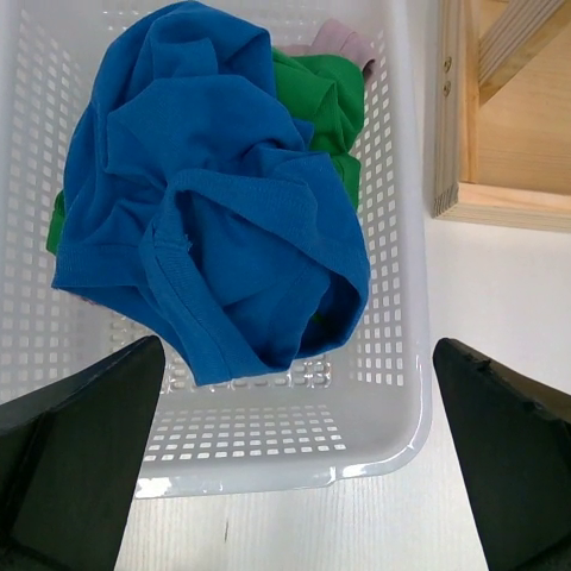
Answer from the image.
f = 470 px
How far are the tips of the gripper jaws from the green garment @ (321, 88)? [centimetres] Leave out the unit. 20.7
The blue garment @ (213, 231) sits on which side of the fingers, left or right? left
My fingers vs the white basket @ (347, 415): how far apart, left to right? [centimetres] right: 2.9
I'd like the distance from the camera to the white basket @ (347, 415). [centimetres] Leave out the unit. 32.7
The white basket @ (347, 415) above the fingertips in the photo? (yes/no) No
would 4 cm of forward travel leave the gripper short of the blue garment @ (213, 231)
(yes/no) Yes
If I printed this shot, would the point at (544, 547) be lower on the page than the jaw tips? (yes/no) Yes
